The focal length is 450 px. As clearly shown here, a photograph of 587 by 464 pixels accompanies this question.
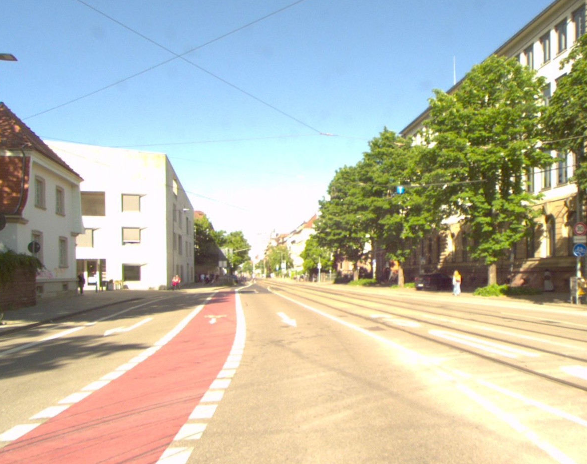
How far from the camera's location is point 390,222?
39.6 metres

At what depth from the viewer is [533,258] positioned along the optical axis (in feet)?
104

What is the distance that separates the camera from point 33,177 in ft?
87.0

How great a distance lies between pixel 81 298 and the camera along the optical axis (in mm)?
30418

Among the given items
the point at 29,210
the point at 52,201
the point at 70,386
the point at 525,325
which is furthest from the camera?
the point at 52,201

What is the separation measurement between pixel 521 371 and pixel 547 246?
2787cm

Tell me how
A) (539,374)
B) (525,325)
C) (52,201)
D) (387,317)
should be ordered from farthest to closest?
(52,201) → (387,317) → (525,325) → (539,374)

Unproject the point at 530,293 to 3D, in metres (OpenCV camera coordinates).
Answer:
(14.76, 3.84, 26.45)

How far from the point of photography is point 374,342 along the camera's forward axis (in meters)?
10.5

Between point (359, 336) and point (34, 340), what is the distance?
9.10m

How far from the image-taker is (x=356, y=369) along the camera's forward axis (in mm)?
7716

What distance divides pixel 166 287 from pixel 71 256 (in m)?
15.9

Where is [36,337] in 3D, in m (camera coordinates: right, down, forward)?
(-7.48, 3.19, 14.06)

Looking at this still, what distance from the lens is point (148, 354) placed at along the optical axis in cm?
1027

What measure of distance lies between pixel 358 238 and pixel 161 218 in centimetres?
2448

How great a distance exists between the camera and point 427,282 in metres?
37.0

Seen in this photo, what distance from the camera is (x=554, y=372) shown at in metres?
6.98

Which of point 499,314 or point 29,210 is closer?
point 499,314

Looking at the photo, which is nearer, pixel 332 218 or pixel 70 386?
pixel 70 386

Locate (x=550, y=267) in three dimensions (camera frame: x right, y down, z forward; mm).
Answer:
(17781, 2491, 29380)

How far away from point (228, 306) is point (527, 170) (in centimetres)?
1940

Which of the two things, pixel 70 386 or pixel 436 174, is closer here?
pixel 70 386

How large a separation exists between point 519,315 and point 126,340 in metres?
13.2
